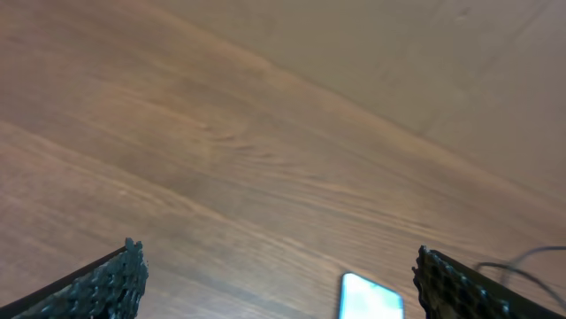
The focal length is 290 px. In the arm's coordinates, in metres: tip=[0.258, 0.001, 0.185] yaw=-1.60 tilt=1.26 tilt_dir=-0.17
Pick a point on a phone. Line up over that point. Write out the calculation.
Phone: pixel (372, 301)
Going straight down, the gripper lands: below the picture
Gap right in the picture ~ 0.187 m
Gap up in the picture ~ 0.065 m
Picture right, in the arm's axes = (cos(yaw), sin(yaw)) = (cos(-1.60), sin(-1.60)) = (-0.029, -1.000)
Picture up, in the arm's axes = (-sin(yaw), cos(yaw)) = (1.000, -0.029)
Move = gap right * picture right + gap up * picture up = 0.187 * (-0.029, -1.000) + 0.065 * (1.000, -0.029) = (0.060, -0.189) m
New position = tip + move = (0.258, 0.001) + (0.060, -0.189) = (0.318, -0.188) m
Distance to move = sqrt(0.060**2 + (-0.189)**2) = 0.198 m
Lined up before the move (within 0.02 m)? 0.198 >= 0.02, so no
